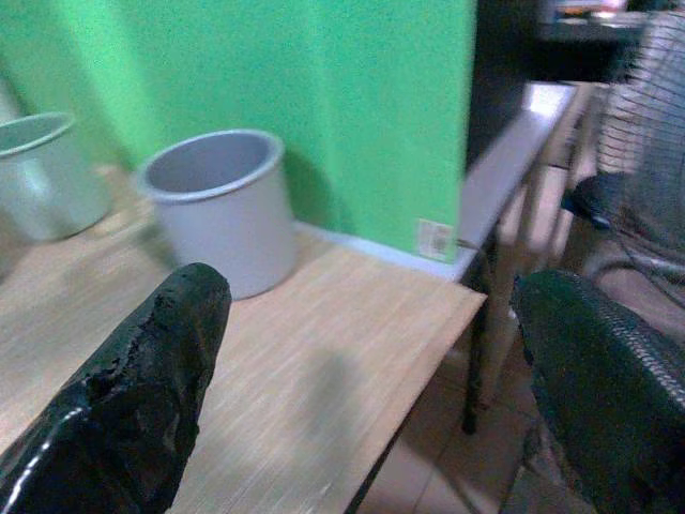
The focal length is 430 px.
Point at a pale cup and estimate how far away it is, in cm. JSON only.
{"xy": [37, 171], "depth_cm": 30.9}
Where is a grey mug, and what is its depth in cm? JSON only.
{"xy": [219, 209], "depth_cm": 21.6}
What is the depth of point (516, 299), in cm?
10.1
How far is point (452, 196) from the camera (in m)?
0.23
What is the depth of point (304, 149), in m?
0.27
